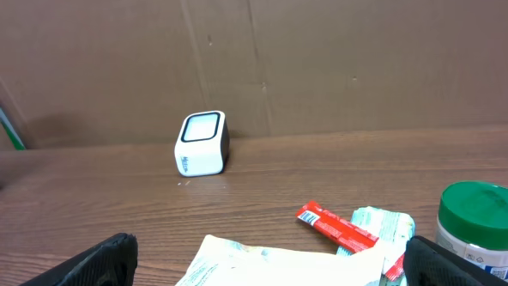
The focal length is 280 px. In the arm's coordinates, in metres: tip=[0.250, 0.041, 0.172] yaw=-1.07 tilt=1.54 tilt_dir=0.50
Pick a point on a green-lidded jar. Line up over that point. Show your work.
Green-lidded jar: pixel (486, 215)
Spot straight below the gripper: below the picture
Offset right in the picture ≈ 0.153 m
Offset up in the picture ≈ 0.099 m
Picture right, in the arm's axes = (cos(yaw), sin(yaw)) = (cos(-1.07), sin(-1.07)) = (0.480, -0.877)
Picture up, in the arm's axes = (-sin(yaw), cos(yaw)) = (0.877, 0.480)
Move = offset right × picture right + offset up × picture up = 0.153 × (0.480, -0.877) + 0.099 × (0.877, 0.480) = (0.160, -0.087) m
Target = tip + move = (0.250, 0.041) + (0.160, -0.087) = (0.410, -0.046) m
Distance to move = √(0.160² + (-0.087)²) = 0.182 m
Lined up before moving (within 0.02 m)? 0.182 ≥ 0.02, so no
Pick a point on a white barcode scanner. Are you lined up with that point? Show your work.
White barcode scanner: pixel (201, 150)
Spot straight below the gripper: below the picture
Offset right in the picture ≈ -0.156 m
Offset up in the picture ≈ 0.386 m
Picture right, in the arm's axes = (cos(yaw), sin(yaw)) = (cos(-1.07), sin(-1.07)) = (0.480, -0.877)
Picture up, in the arm's axes = (-sin(yaw), cos(yaw)) = (0.877, 0.480)
Move = offset right × picture right + offset up × picture up = -0.156 × (0.480, -0.877) + 0.386 × (0.877, 0.480) = (0.264, 0.322) m
Target = tip + move = (0.250, 0.041) + (0.264, 0.322) = (0.514, 0.363) m
Distance to move = √(0.264² + 0.322²) = 0.416 m
Lined up (within 0.02 m)? 0.416 ≥ 0.02, so no
